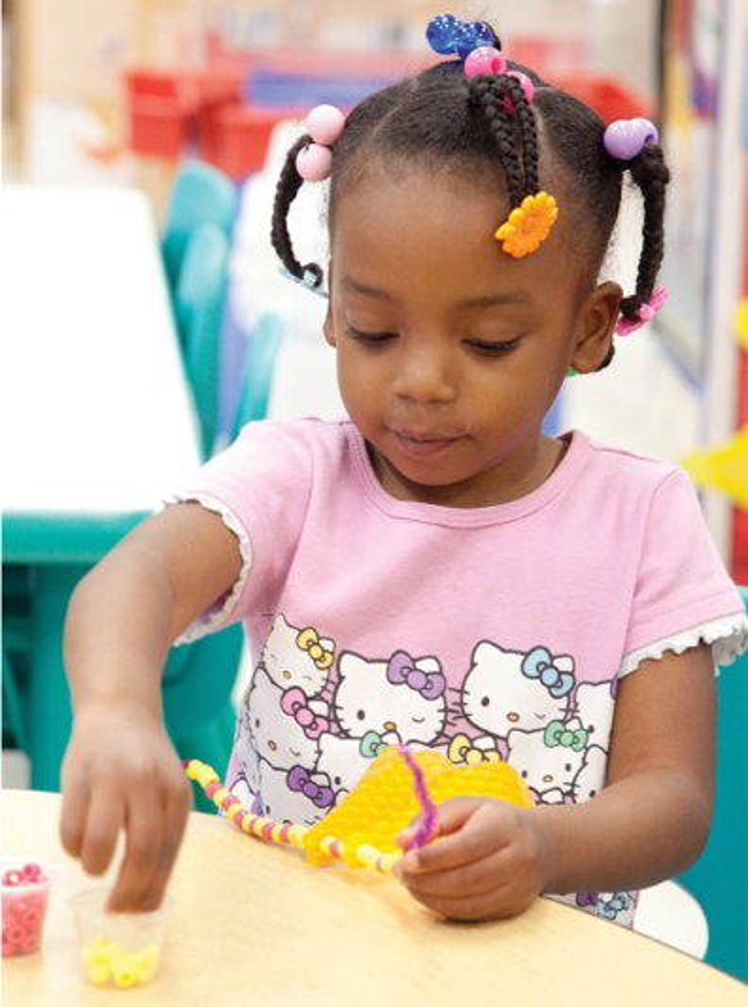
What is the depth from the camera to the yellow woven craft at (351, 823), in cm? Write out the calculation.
Edges: (219, 812), (527, 788)
True size across the view ~ 11.9 cm
Apparent size = sqrt((527 - 219)**2 + (812 - 788)**2) = 309 px
Focal length ~ 2850 px
Distance from the camera = focal length * true size / apparent size = 2850 * 11.9 / 309 = 109.8 cm
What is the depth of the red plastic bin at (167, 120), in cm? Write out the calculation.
Edges: (163, 72), (164, 158)
True size across the view ~ 16.1 cm
Apparent size = sqrt((164 - 163)**2 + (158 - 72)**2) = 86 px
Distance from the camera = focal length * true size / apparent size = 2850 * 16.1 / 86 = 533.5 cm
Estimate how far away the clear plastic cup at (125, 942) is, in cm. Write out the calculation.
Edges: (103, 884), (103, 987)
True size across the view ~ 3.5 cm
Apparent size = 987 - 884 = 103 px
Distance from the camera = focal length * true size / apparent size = 2850 * 3.5 / 103 = 96.8 cm
